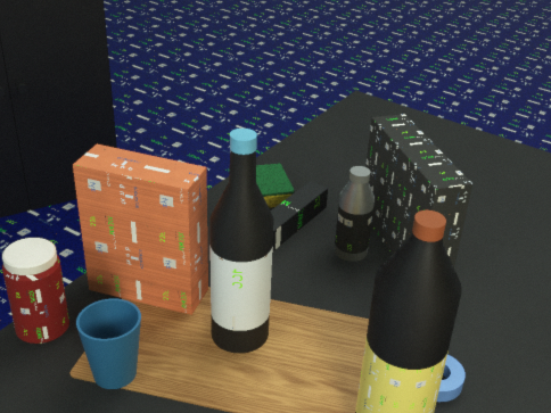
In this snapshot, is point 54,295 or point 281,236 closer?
point 54,295

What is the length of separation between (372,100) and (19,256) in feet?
3.05

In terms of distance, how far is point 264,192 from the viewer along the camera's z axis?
1.24 metres

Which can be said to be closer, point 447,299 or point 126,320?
point 447,299

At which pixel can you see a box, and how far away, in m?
[144, 226], 0.967 m

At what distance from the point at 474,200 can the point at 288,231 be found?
0.36m

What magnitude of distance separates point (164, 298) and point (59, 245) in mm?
1316

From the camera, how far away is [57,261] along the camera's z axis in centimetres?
94.2

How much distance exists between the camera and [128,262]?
100.9cm

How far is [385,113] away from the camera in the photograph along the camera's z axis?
1580 millimetres

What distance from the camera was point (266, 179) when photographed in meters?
1.27

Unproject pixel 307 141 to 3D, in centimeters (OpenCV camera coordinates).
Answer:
(6.4, -12.8, 145.8)

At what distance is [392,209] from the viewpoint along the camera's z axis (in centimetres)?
113.4

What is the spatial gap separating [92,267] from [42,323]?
0.11 meters

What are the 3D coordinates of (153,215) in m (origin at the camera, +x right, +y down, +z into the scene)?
(-0.153, 0.011, 0.952)

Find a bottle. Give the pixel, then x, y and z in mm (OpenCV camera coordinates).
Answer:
(240,254), at (-40, 56, 877)

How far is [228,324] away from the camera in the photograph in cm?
94.2

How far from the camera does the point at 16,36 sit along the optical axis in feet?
6.88

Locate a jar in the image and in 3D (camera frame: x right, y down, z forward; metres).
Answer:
[35,290], at (-0.287, 0.102, 0.922)
